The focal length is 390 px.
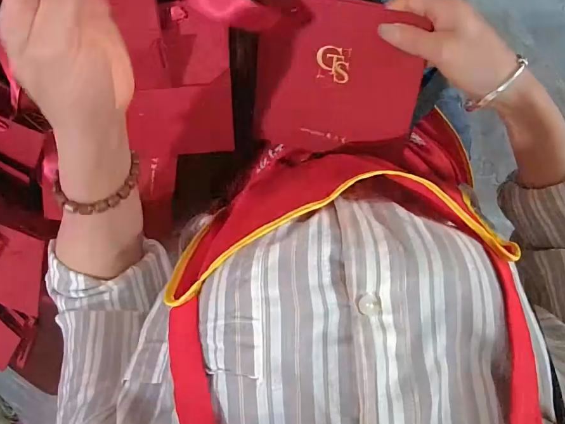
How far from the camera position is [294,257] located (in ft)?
0.623

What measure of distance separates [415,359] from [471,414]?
0.041m

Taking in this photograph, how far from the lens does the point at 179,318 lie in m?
0.201

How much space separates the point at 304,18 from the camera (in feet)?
0.910

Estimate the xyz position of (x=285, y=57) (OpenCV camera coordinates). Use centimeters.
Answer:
(0.2, -12.5, 30.1)

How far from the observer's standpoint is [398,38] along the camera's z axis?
0.249 meters

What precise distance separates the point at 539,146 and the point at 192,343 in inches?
10.49

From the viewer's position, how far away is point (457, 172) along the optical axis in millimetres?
405

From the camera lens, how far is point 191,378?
0.176 meters

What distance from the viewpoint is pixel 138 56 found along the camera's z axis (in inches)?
12.22

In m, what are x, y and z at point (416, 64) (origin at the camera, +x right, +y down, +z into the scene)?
(0.101, -0.110, 0.267)

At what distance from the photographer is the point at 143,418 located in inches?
7.20

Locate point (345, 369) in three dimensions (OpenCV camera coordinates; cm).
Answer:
(2.7, 7.1, 16.3)

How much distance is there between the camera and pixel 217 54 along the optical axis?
309mm
